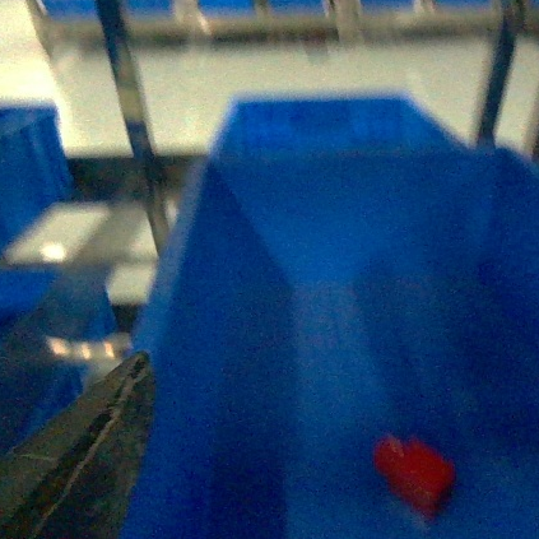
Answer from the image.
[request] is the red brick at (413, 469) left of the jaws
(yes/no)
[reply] no
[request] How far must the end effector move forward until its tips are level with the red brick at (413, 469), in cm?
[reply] 16.6 centimetres
